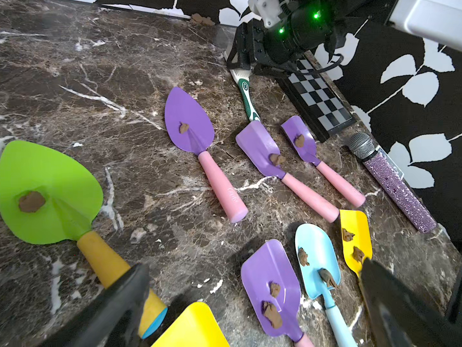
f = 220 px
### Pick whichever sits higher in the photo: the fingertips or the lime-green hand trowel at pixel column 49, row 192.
the lime-green hand trowel at pixel column 49, row 192

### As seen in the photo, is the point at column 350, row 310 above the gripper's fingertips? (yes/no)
no

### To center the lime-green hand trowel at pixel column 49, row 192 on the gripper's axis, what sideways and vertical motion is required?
20.4 centimetres to the left, 4.7 centimetres down

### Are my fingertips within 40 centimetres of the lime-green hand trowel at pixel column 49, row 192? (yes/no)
yes

